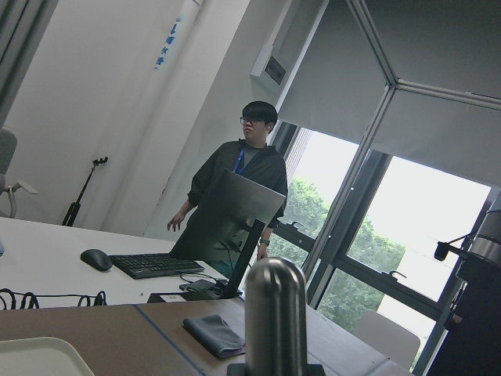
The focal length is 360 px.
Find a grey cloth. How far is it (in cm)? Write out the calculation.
Position in the image: (211, 330)
Opposite edges: (197, 317), (235, 355)
Apparent size = √((235 - 197)² + (355 - 317)²) = 54 px
Actual size ≈ 12.1 cm
Distance from the camera = focal length × actual size / apparent size = 360 × 12.1 / 54 = 80.7 cm
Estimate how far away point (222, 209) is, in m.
1.153
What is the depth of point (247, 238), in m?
1.279
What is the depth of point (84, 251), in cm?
115.4
